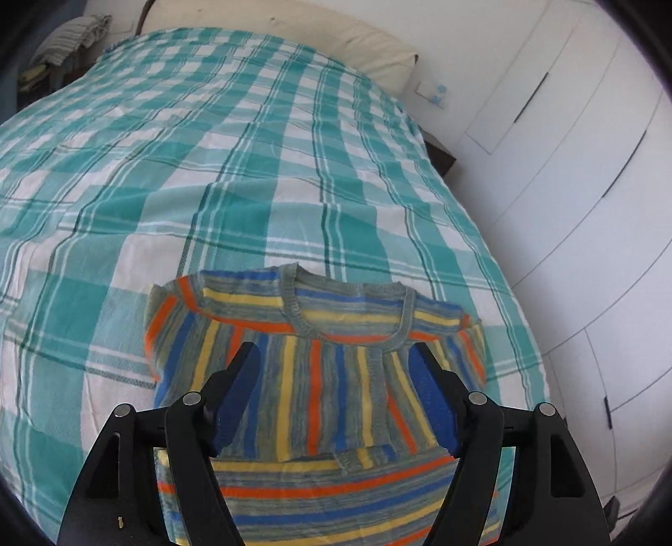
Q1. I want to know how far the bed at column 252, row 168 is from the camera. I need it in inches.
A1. 16.1 in

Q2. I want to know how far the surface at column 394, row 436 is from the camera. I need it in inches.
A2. 9.0 in

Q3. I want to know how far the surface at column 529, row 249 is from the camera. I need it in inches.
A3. 40.7 in

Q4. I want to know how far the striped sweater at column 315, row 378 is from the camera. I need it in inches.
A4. 9.5 in

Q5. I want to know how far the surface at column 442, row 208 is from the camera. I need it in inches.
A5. 23.9 in

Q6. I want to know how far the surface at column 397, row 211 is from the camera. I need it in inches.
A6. 18.8 in

